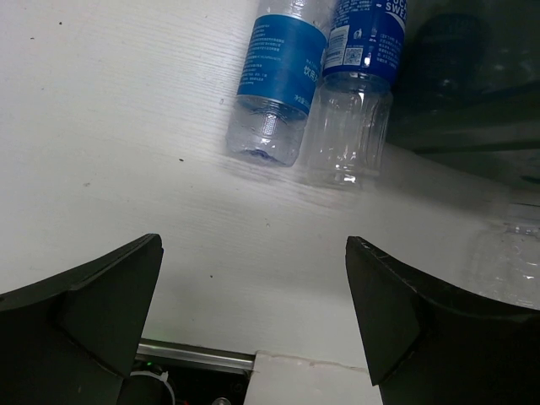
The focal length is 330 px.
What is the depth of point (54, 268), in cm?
29.8
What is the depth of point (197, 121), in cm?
30.3
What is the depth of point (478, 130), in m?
0.20
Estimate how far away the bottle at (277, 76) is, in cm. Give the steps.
Physical size ≈ 5.9 cm
Edges: (244, 68), (316, 86)
Size in the image = √((316 − 244)² + (86 − 68)²) = 74 px
Depth = focal length × physical size / size in the image = 330 × 5.9 / 74 = 26.3 cm
